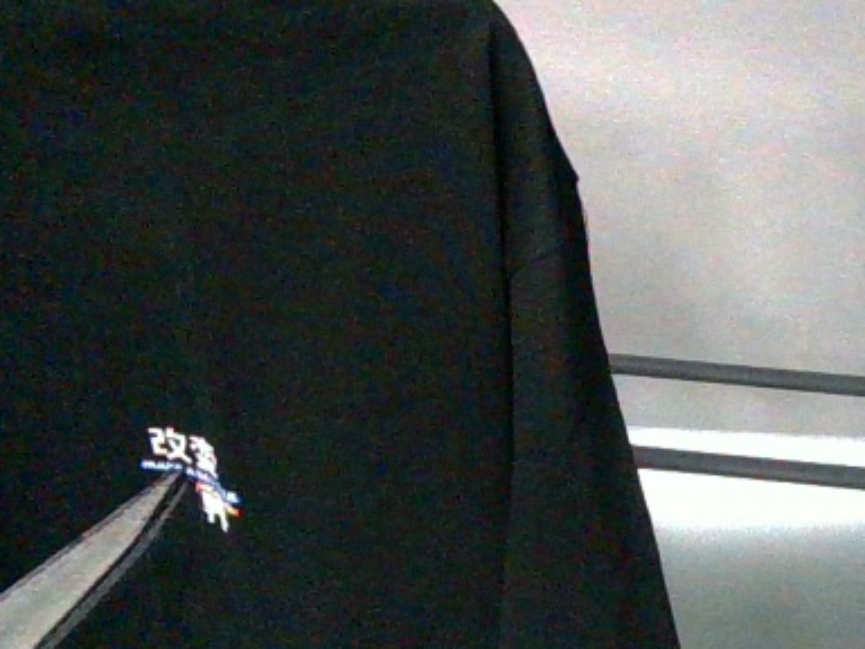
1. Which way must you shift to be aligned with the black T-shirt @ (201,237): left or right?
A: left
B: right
A
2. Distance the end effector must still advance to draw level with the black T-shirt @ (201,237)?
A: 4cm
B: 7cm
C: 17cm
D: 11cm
C
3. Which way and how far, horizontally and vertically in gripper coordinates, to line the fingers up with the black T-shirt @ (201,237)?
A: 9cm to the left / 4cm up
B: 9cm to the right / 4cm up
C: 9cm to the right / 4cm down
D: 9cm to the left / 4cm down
D
